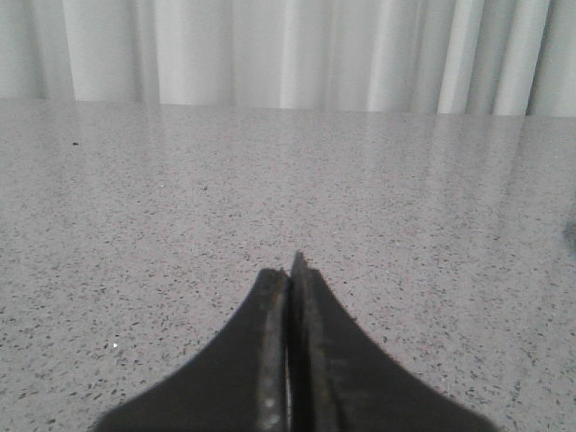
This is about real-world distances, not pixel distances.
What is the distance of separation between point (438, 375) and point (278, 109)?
533mm

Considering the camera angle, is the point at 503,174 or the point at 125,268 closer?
the point at 125,268

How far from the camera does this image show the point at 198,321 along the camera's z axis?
0.24m

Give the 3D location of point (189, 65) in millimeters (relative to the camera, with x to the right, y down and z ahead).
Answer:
(-143, -218, 658)

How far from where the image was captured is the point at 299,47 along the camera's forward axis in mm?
651

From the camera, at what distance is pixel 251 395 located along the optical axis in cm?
6.5

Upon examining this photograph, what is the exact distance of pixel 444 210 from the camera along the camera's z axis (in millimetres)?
370

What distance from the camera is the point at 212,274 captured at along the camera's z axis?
0.28 metres

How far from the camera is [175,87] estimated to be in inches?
26.55

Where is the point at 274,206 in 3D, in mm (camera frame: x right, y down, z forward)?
(-11, -8, 367)

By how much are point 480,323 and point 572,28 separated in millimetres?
606

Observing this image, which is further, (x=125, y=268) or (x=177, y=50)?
(x=177, y=50)

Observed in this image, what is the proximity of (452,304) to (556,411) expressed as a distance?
74 mm

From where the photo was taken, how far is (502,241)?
32.5 centimetres

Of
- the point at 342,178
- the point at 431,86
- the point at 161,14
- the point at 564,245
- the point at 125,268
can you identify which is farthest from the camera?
the point at 431,86

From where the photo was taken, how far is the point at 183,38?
2.103 feet

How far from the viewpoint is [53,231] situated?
32.0 cm

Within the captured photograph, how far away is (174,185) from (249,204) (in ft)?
0.25

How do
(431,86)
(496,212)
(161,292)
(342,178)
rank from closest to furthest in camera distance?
(161,292), (496,212), (342,178), (431,86)

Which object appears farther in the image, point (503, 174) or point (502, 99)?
point (502, 99)

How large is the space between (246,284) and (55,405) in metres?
0.11

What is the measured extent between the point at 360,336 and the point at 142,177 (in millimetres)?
364

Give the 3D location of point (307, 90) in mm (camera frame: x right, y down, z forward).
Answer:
(29, -189, 678)
